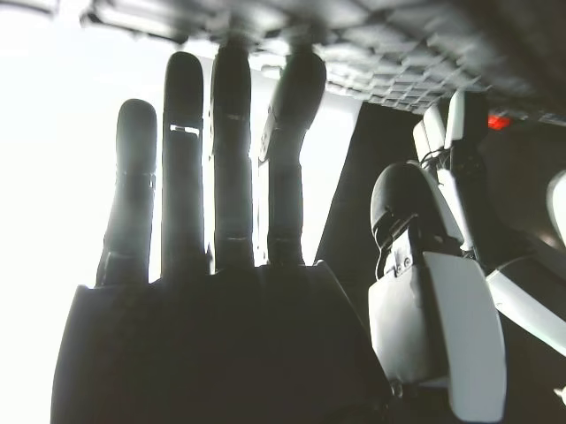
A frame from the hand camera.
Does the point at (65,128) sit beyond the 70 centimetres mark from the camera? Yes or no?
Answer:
no
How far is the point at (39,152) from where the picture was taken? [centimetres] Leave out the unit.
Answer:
28.6
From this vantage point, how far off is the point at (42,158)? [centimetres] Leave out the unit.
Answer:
29.0
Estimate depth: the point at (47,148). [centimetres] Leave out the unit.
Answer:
28.9
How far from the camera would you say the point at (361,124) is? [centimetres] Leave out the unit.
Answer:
47.2
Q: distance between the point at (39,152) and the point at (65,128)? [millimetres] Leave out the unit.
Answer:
37
